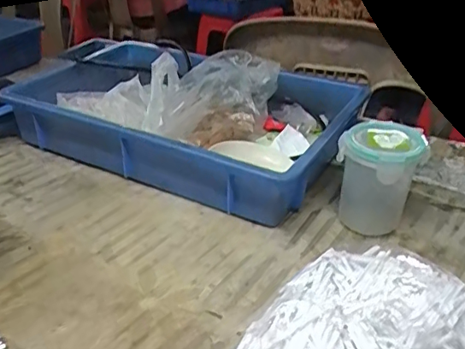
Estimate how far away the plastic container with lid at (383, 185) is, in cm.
54.0
